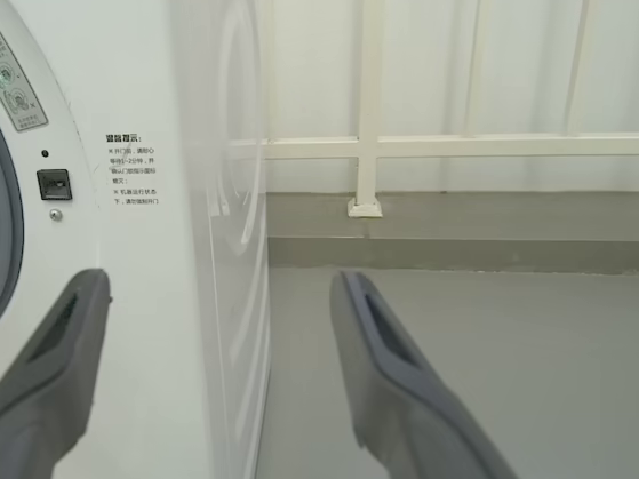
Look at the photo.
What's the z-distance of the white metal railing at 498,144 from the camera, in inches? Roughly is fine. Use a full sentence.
The white metal railing at 498,144 appears at a camera distance of 46 inches.
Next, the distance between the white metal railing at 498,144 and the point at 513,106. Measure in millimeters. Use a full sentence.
As the crow flies, the white metal railing at 498,144 to the point at 513,106 is 89 millimeters.
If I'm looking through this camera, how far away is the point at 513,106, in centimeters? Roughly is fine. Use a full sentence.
The distance from the camera to the point at 513,106 is 118 centimeters.
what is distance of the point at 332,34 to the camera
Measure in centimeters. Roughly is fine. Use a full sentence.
The point at 332,34 appears at a camera distance of 107 centimeters.
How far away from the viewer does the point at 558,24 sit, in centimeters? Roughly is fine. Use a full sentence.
The point at 558,24 sits 111 centimeters from the camera.
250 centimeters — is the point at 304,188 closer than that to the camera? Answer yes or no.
yes
